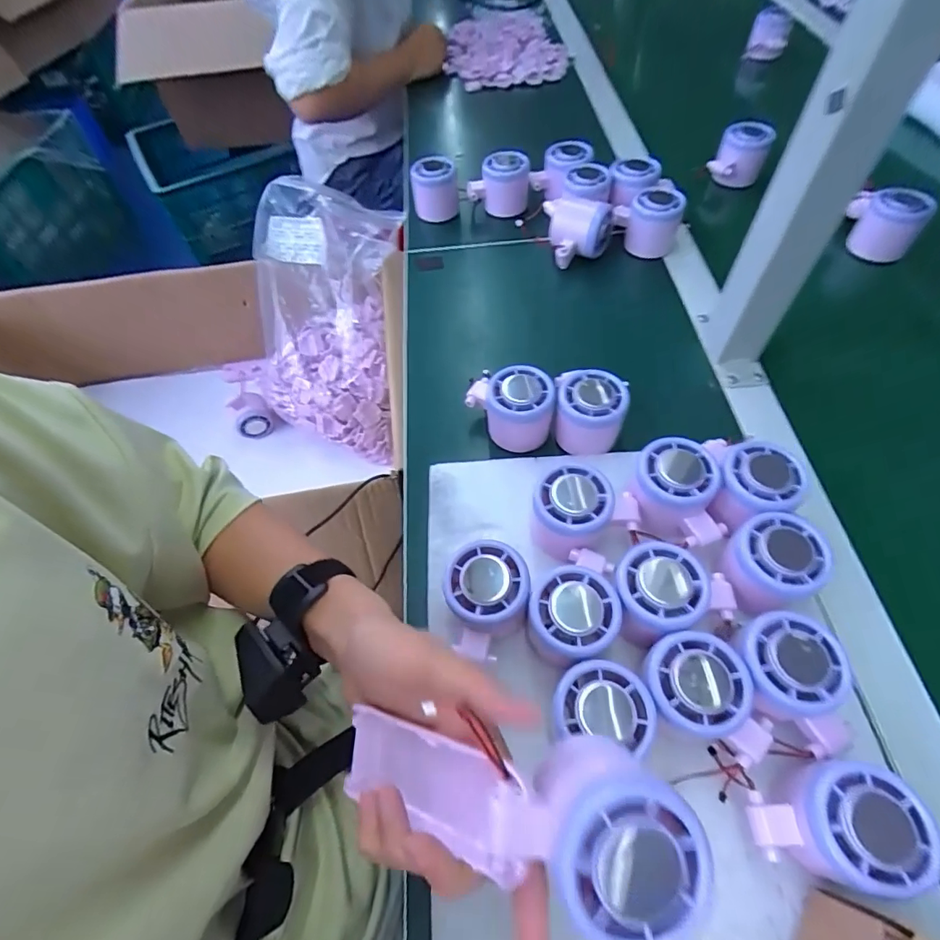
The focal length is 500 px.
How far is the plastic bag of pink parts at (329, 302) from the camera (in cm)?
73.5
